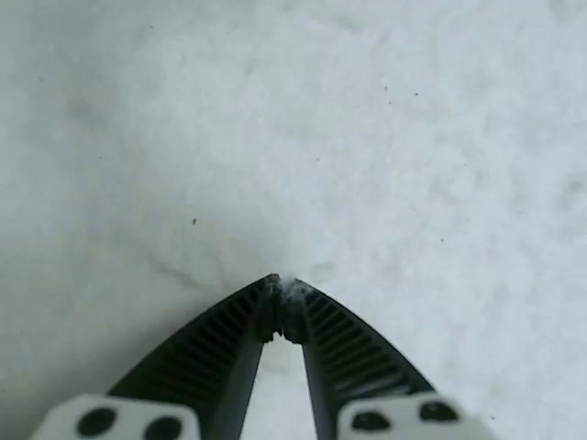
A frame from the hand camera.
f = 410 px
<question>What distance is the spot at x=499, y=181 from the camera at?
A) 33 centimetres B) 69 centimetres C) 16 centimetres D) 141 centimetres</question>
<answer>C)</answer>
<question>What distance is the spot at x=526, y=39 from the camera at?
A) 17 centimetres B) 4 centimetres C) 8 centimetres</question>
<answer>A)</answer>
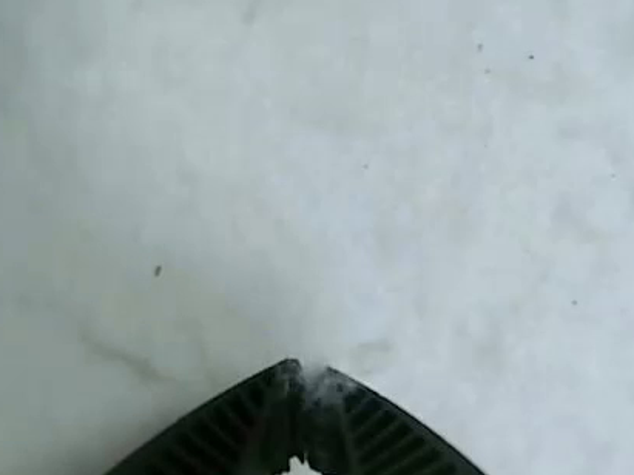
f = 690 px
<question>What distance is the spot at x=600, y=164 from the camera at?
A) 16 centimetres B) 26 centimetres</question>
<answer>A)</answer>
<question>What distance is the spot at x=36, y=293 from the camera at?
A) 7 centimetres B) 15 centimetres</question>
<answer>B)</answer>
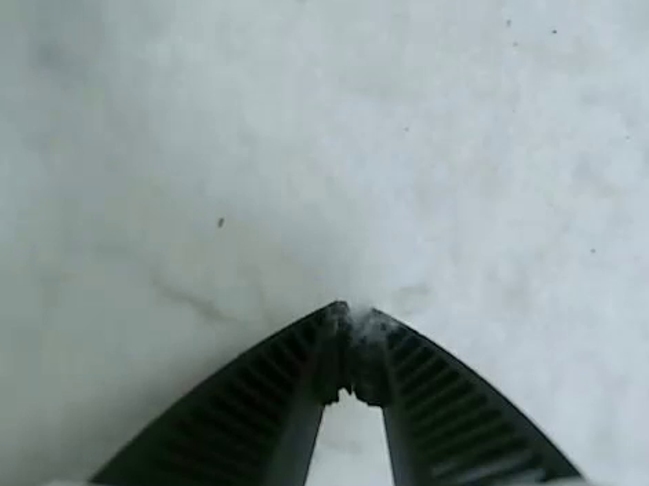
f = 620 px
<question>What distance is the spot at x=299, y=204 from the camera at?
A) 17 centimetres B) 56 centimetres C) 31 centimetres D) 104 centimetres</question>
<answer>A)</answer>
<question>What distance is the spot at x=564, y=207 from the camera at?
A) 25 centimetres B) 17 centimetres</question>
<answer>B)</answer>
